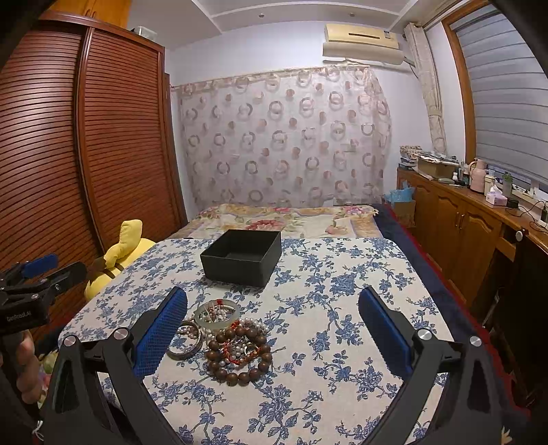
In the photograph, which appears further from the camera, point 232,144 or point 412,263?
point 232,144

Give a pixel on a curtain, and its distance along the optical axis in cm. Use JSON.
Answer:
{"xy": [283, 137], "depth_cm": 203.7}

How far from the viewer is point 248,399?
0.180 meters

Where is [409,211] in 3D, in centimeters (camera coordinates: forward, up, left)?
(164.6, 17.9, -125.4)

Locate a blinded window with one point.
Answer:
[507,96]

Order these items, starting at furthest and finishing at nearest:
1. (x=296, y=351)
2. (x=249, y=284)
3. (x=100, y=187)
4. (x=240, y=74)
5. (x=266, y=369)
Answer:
1. (x=240, y=74)
2. (x=100, y=187)
3. (x=249, y=284)
4. (x=296, y=351)
5. (x=266, y=369)

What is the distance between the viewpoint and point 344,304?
0.312m

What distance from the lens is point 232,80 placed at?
1.825 meters

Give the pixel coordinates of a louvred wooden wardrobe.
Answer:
(85, 137)

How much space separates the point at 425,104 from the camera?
144.5 cm

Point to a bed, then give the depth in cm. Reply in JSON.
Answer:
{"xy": [290, 219], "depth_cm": 143.4}

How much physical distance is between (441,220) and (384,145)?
3.492 ft

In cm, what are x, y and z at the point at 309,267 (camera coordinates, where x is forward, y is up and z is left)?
(42.2, -7.4, -7.4)

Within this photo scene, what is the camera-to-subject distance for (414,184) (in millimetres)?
1622

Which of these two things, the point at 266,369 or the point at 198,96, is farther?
the point at 198,96

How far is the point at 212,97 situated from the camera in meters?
1.918

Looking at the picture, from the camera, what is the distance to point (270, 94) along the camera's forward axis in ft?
6.115

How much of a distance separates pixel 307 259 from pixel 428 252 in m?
1.598

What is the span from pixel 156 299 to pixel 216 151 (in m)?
2.119

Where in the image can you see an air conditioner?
(363, 40)

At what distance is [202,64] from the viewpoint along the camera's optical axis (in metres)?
1.777

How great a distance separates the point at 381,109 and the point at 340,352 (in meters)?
2.329
